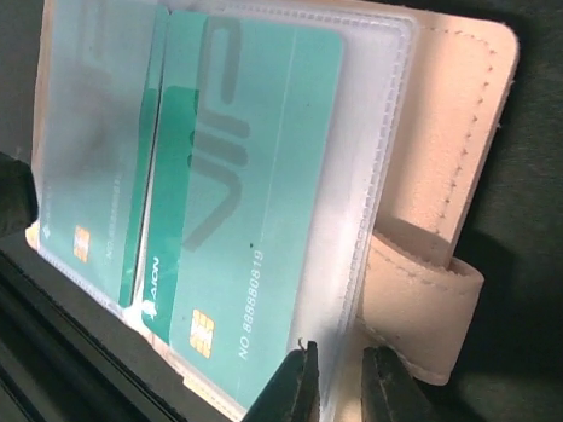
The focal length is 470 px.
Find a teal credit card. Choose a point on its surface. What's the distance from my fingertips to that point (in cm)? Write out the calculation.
Where the fingertips would meet: pixel (341, 374), depth: about 9.6 cm
Teal credit card: pixel (250, 86), depth: about 9.8 cm
Forward = object depth - fingertip depth = 9.8 - 9.6 = 0.2 cm
Right of the fingertips: about -1.9 cm
Down from the fingertips: about -5.9 cm
Straight-line distance = sqrt(forward^2 + right^2 + down^2) = sqrt(0.2^2 + (-1.9)^2 + (-5.9)^2) = 6.2 cm
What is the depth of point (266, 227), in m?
0.099
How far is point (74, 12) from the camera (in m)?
0.135
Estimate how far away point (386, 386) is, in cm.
7.4
